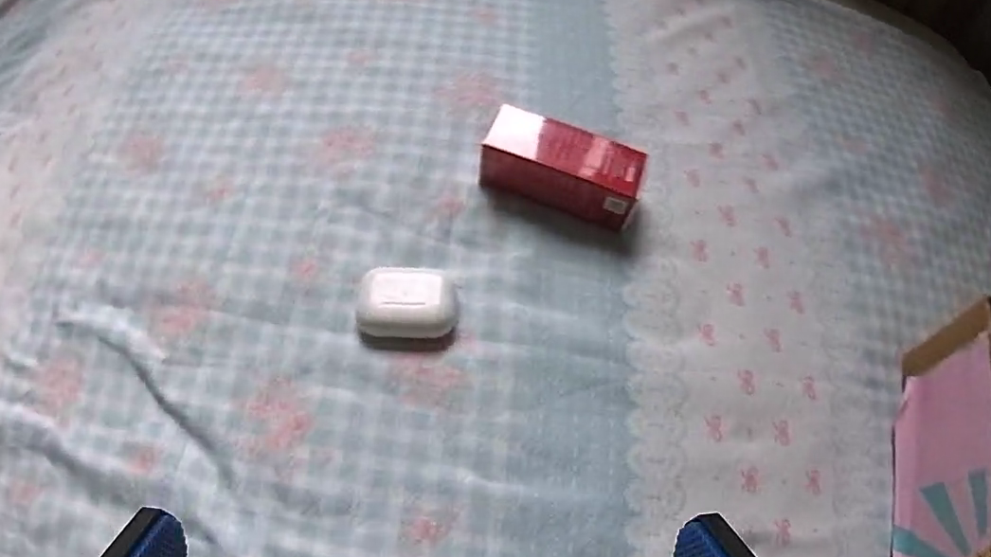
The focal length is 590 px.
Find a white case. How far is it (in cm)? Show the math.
Pixel: (406, 304)
Edges: (358, 304), (458, 305)
Size in the image = sqrt((458 - 358)^2 + (305 - 304)^2) = 100 px
Real size: about 5.8 cm
Depth = focal length * real size / size in the image = 590 * 5.8 / 100 = 34.2 cm
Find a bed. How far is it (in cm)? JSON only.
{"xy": [338, 491], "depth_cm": 31.3}
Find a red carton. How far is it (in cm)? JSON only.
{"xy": [563, 169], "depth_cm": 34.4}
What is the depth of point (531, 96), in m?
0.41
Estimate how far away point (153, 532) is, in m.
0.10
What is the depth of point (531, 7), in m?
0.46
